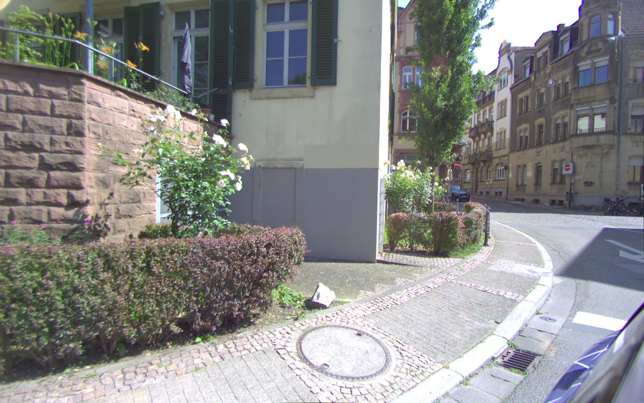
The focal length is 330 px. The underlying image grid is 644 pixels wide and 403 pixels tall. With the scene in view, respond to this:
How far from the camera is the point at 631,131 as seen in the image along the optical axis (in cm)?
2366

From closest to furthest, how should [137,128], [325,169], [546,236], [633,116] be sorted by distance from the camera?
1. [137,128]
2. [325,169]
3. [546,236]
4. [633,116]

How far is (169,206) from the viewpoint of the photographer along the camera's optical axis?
3.39m

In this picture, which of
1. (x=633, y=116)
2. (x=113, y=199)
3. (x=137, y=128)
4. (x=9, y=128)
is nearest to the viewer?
(x=9, y=128)

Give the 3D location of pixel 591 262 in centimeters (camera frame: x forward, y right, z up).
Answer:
(737, 607, -138)

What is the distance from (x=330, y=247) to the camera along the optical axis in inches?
252

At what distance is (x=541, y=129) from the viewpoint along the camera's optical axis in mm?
30939

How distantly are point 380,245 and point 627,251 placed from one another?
7.07 meters

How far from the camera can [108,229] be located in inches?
154

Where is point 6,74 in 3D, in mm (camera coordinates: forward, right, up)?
(3326, -3105, 1182)

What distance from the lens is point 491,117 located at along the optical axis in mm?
41240

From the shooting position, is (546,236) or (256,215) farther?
(546,236)

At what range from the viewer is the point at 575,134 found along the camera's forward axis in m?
25.0

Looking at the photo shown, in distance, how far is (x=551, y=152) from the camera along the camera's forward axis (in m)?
29.0

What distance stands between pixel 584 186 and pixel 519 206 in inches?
179

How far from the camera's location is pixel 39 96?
11.3 ft

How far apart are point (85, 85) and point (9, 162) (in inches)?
41.3

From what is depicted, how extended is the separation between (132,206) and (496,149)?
4244 cm

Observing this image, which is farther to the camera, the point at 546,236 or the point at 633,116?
the point at 633,116

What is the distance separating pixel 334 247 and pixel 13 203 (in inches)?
182

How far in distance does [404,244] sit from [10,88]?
6.71 metres

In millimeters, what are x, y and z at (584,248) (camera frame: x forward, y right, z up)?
(9230, 7409, -1340)
